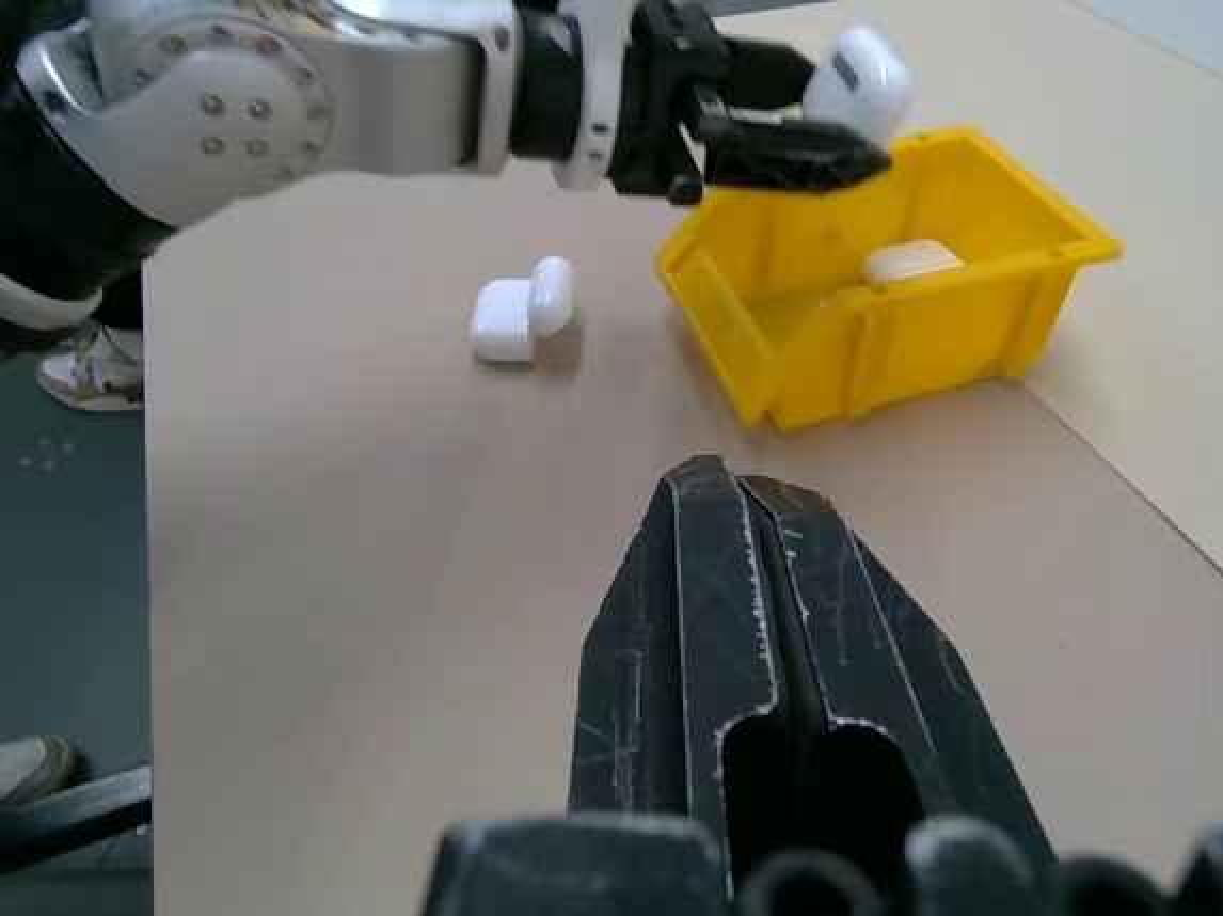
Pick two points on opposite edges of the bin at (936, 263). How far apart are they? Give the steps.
True span ≈ 18.6 cm
Opposite edges: (691, 332), (1090, 220)
Apparent span = √((1090 − 691)² + (332 − 220)²) = 414 px
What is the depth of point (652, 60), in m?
0.273
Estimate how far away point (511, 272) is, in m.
0.465
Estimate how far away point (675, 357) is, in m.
0.419
